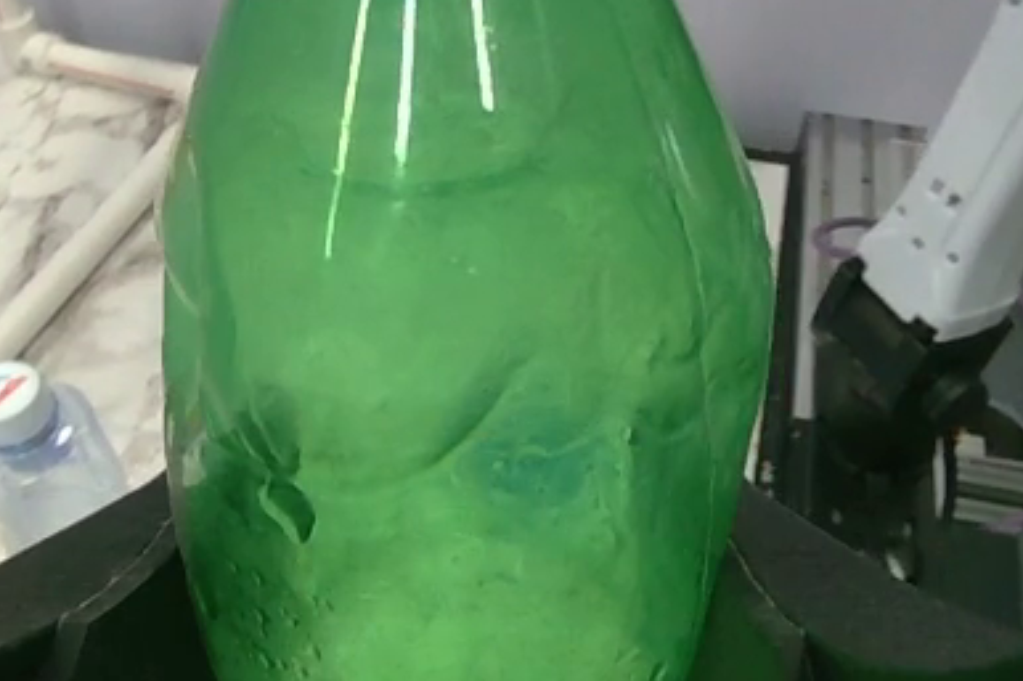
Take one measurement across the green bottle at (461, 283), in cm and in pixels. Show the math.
Real size ≈ 5.0 cm
Edge pixels: (165, 283), (772, 283)
Apparent size = 772 - 165 = 607 px
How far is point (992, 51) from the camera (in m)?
0.417
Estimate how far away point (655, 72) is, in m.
0.077
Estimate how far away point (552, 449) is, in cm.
7.7
